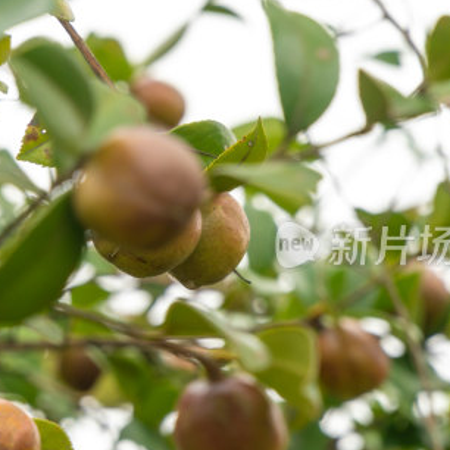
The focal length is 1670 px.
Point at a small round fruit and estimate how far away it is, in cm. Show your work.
Position in the image: (140, 188)
Edge pixels: (78, 218), (197, 161)
Apparent span = √((197 - 78)² + (218 - 161)²) = 132 px
True span ≈ 3.7 cm
Distance from the camera = focal length · true span / apparent span = 1670 · 3.7 / 132 = 46.8 cm
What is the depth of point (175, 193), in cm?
46.9
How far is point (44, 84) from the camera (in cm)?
47.9
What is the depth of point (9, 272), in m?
0.482
